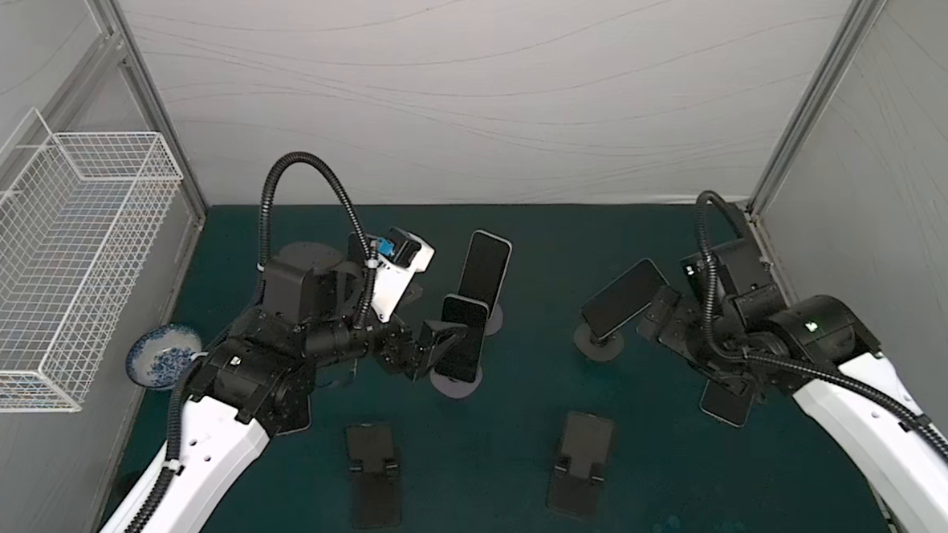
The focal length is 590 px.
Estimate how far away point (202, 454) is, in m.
0.455
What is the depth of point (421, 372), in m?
0.646
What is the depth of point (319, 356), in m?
0.567
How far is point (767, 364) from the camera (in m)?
0.500
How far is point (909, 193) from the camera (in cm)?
86.8
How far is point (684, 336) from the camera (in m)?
0.669
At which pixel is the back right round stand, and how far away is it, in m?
(605, 348), 1.031 m
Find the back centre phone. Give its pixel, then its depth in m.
(488, 258), 0.972 m
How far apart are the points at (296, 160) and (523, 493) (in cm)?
60.1
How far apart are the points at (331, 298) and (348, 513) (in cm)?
45.0
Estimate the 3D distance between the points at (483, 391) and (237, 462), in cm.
55.3
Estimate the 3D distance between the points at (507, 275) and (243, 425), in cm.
57.2
